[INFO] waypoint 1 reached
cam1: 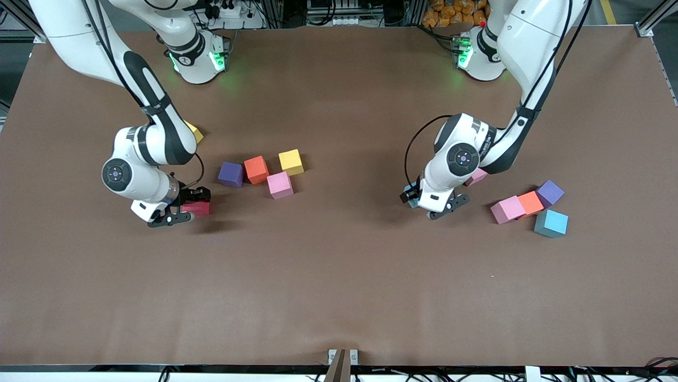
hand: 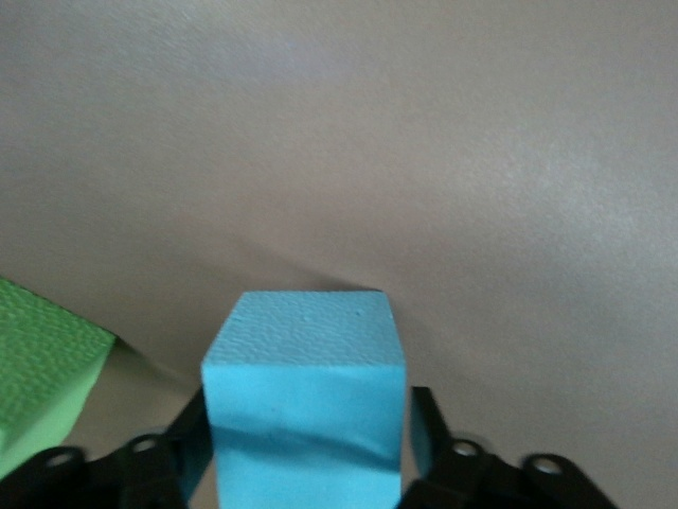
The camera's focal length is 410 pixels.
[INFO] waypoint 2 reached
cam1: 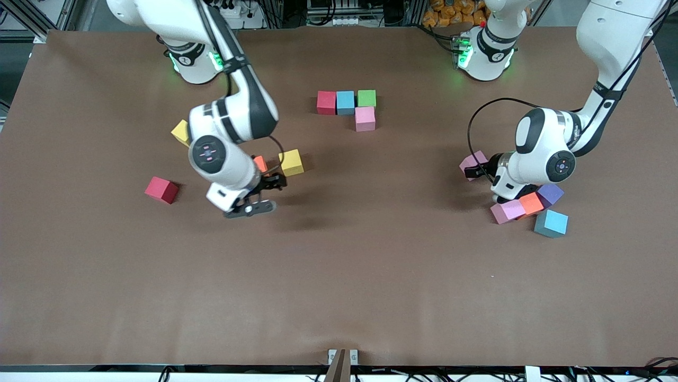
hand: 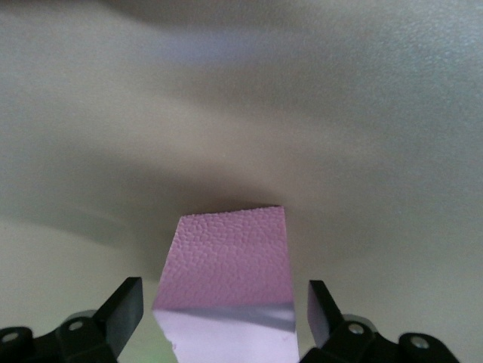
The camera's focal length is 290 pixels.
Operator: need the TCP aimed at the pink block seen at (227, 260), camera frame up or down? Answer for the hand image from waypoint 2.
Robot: up
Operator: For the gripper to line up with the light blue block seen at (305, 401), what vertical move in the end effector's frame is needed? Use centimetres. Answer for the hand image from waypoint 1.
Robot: up: 2.5 centimetres
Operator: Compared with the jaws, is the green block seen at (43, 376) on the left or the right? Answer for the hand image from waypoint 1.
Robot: left
